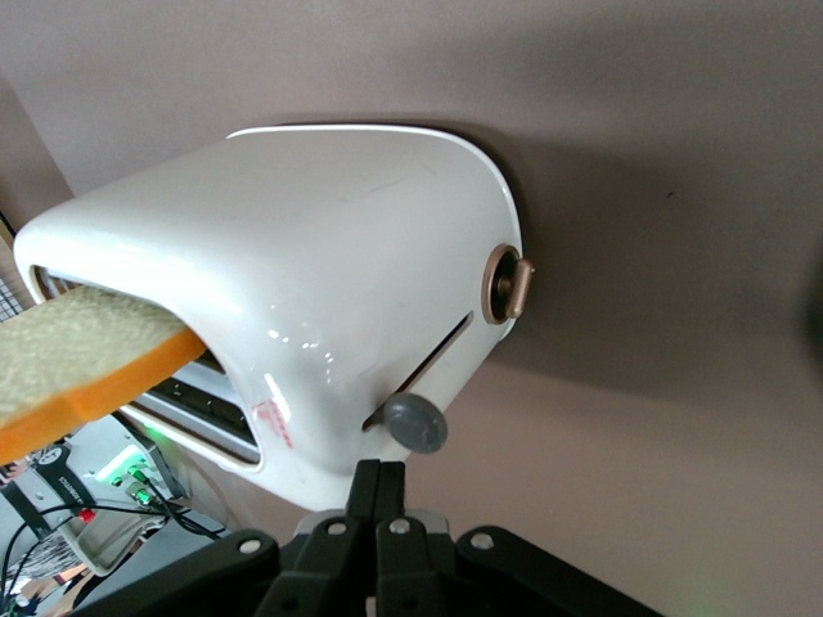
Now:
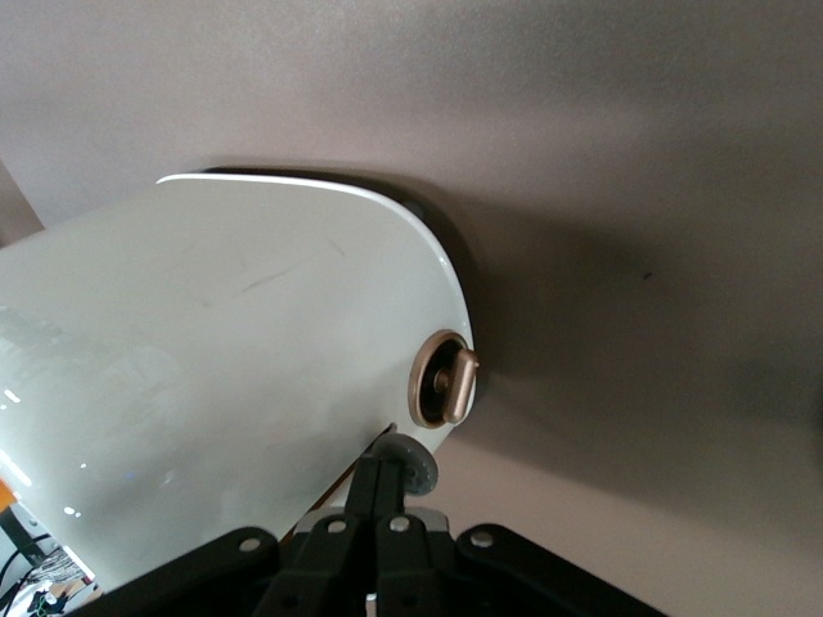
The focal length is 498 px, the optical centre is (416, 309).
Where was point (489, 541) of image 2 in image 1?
on the gripper
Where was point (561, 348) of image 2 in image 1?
[594, 264]
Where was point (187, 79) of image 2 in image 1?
[264, 43]
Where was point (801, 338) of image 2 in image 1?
[786, 235]
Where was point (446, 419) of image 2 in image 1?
[508, 315]
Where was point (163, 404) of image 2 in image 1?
[330, 267]
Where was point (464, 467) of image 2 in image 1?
[497, 388]
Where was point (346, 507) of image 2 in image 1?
on the gripper
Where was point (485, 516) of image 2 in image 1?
[512, 433]
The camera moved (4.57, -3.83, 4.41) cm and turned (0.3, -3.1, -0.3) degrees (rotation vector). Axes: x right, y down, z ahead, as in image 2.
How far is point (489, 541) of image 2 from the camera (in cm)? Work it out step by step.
In image 1: it moves with the camera, so can't triangulate
Depth by eye ≈ 10.3 cm
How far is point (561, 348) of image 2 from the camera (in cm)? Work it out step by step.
In image 1: (594, 264)
Lens distortion: small
With the camera's turn undone = (594, 264) rotated by (-0.3, 3.1, 0.3) degrees = (625, 267)
Disparity in y = 267 - 348 = -81 px
Pixels from centre = 267 - 309 = -42 px
Depth = (focal length · move down - pixels from centre · move ahead) / disparity = (498 · (-3.83) - (-42) · 4.41) / (-81) = (-1907.34 - (-185.22)) / (-81) = -1722.12 / (-81) = 21.3 cm
